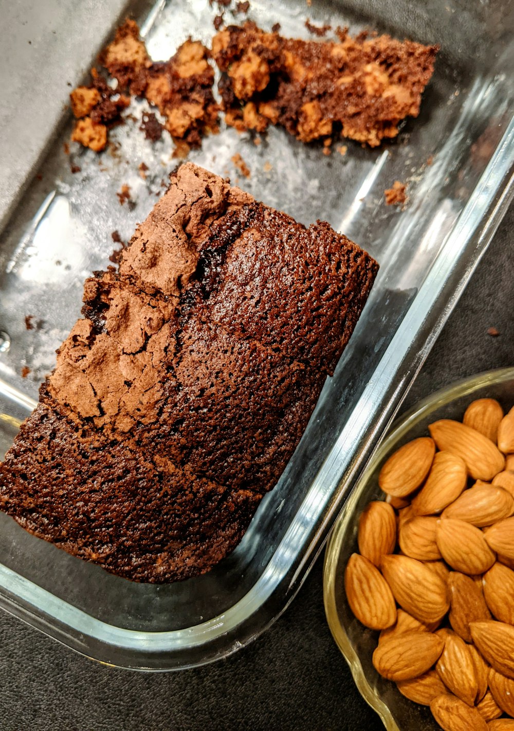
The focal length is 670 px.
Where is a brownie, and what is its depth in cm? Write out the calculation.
Pixel: (319, 83)
Opposite edges: (223, 76), (423, 89)
Size in pixels = sqrt((423 - 223)**2 + (89 - 76)**2) = 200 px
Physical size ~ 6.2 cm
Depth = focal length * physical size / size in pixels = 670 * 6.2 / 200 = 20.8 cm
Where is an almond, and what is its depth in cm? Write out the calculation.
Pixel: (469, 448)
Opposite edges: (434, 423), (501, 470)
Size in pixels = sqrt((501 - 434)**2 + (470 - 423)**2) = 82 px
Physical size ~ 2.3 cm
Depth = focal length * physical size / size in pixels = 670 * 2.3 / 82 = 18.8 cm
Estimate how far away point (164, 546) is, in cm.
17.7
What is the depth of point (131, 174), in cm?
21.7
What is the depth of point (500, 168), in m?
0.188
